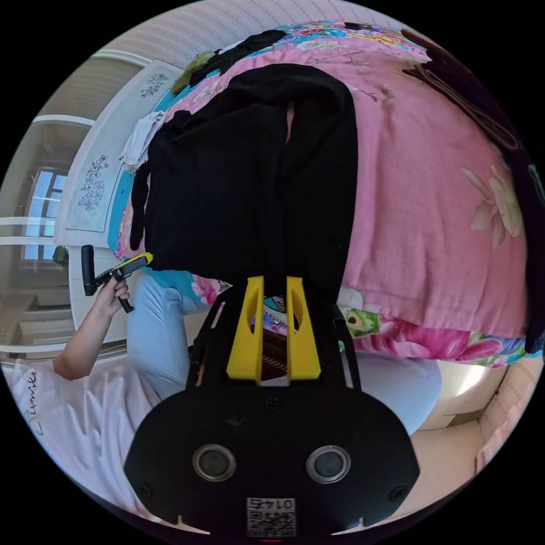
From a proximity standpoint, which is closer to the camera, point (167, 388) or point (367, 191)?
point (367, 191)

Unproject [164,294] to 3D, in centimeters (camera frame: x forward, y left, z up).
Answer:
(41.7, 32.7, -5.0)

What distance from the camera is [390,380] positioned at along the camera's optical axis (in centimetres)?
13.0

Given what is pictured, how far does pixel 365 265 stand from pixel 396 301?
0.155ft

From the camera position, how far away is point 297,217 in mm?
148

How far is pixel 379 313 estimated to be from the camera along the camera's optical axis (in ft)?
0.45

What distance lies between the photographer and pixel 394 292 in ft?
0.40

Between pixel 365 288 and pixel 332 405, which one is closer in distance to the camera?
pixel 332 405

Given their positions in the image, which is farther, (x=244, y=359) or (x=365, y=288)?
(x=365, y=288)

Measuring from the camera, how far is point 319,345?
0.227 ft

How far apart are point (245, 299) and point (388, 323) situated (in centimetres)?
14.6

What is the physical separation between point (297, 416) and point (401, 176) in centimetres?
19.2

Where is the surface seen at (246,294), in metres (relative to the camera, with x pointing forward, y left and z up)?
(0.100, 0.017, -0.010)

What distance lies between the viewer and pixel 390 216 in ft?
0.37

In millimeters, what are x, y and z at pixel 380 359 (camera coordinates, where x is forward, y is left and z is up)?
(159, -137, -102)

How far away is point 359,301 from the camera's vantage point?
14.4cm

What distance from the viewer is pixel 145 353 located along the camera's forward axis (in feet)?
0.95

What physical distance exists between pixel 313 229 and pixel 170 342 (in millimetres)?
419

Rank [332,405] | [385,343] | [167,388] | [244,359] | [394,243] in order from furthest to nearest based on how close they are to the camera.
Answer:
[167,388]
[385,343]
[394,243]
[244,359]
[332,405]

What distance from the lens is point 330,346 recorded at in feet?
0.22

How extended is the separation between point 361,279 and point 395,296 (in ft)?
0.13

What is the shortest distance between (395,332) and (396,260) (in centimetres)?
7.5

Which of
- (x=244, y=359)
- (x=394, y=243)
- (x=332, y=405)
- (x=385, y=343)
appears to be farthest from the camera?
(x=385, y=343)
